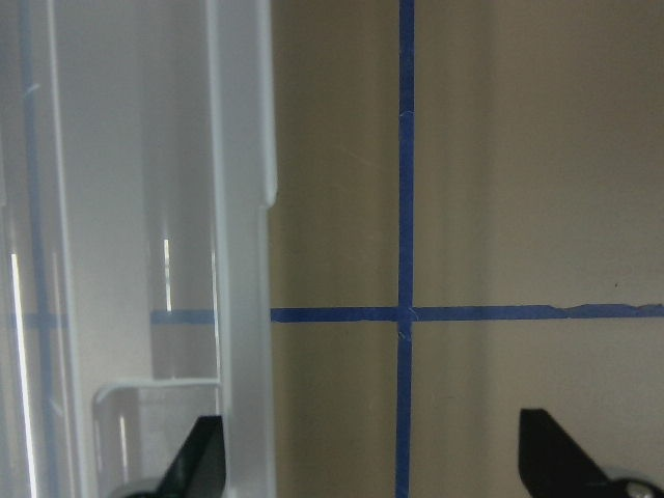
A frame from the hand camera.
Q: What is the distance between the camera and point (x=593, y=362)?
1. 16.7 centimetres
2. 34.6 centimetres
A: 2
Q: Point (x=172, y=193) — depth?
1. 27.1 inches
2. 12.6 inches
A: 2
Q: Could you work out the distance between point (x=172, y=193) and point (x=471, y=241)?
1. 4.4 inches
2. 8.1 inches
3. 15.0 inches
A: 2
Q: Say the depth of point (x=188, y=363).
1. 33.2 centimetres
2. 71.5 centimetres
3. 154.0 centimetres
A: 1
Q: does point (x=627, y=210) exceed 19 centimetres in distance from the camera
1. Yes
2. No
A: 1
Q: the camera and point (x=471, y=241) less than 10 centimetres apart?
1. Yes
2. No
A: 2
